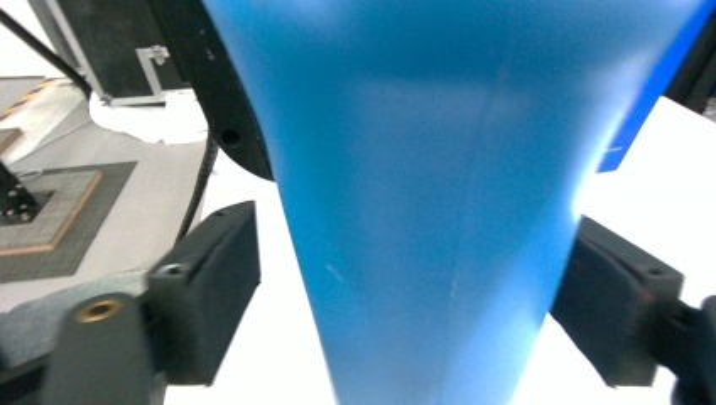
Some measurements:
1. I'm wondering how far point (269,367) is from point (181,250). Use inches. Format: JSON
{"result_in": 6.7}
2. depth of point (181,250)
Use inches. Format: JSON
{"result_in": 2.8}
3. Estimate how far from the lens point (706,275) is. Use inches. Format: JSON
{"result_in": 10.1}
